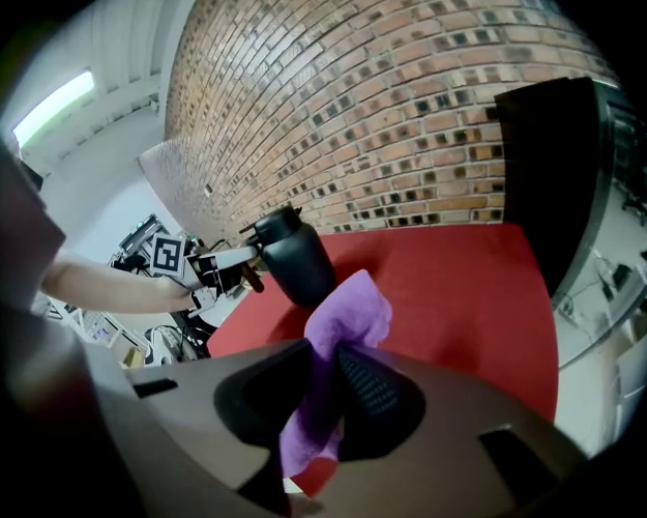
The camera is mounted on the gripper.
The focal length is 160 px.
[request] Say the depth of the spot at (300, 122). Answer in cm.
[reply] 55.3 cm
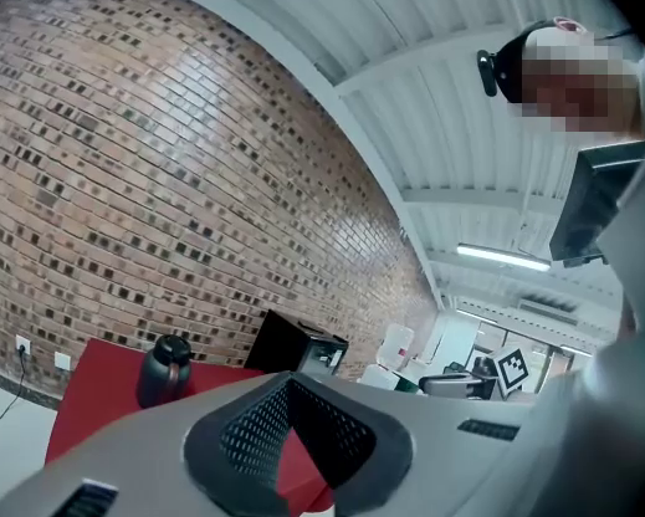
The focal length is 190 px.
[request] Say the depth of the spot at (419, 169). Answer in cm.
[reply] 200.1 cm
